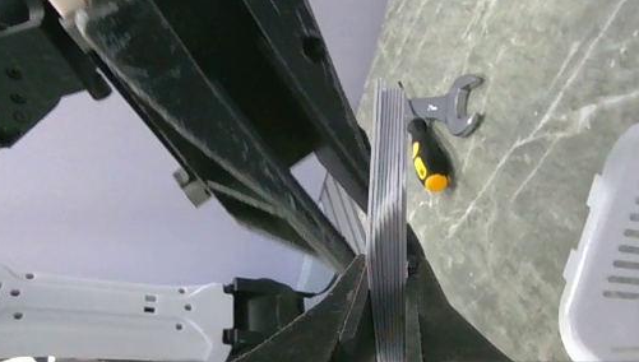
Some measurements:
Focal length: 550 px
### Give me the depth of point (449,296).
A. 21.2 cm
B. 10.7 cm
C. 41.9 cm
C

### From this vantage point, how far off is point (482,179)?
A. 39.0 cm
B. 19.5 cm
A

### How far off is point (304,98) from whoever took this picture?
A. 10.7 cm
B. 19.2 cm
B

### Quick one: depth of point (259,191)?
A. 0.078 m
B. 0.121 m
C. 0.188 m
C

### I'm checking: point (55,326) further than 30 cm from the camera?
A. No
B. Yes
B

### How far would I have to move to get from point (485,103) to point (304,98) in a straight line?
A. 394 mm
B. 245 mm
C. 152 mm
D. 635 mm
B

